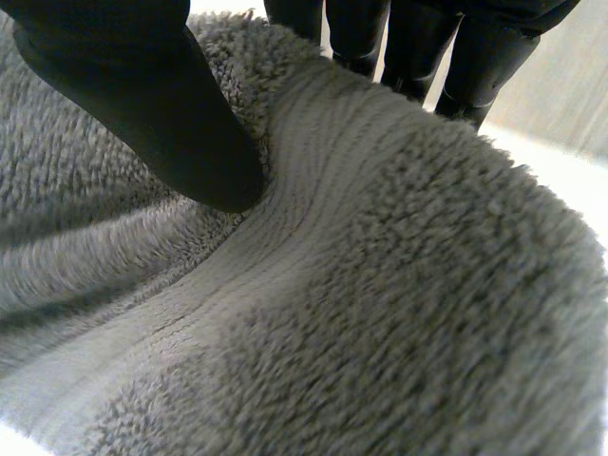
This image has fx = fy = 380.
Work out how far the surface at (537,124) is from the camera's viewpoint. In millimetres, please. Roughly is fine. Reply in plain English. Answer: The distance from the camera to the surface at (537,124) is 556 mm.
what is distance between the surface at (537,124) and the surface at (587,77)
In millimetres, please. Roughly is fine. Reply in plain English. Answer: The surface at (537,124) and the surface at (587,77) sit about 81 mm from each other.
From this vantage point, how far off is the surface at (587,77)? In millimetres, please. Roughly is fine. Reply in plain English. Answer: From the lens, the surface at (587,77) is about 498 mm away.
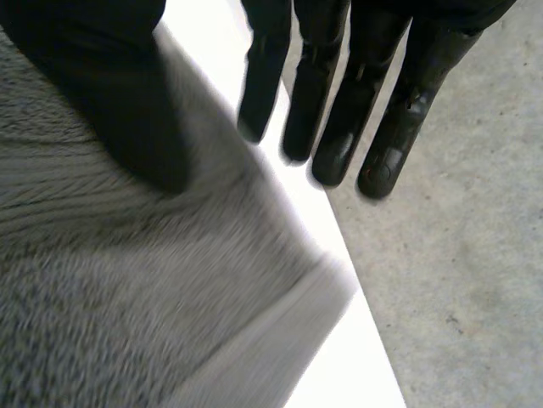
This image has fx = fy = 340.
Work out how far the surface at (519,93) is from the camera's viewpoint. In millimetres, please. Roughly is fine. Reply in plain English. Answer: The distance from the camera to the surface at (519,93) is 449 mm.
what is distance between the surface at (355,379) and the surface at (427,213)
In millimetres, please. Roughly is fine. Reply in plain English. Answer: The surface at (355,379) and the surface at (427,213) sit about 255 mm from each other.
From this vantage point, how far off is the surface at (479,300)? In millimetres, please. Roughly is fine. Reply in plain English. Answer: From the lens, the surface at (479,300) is about 462 mm away.
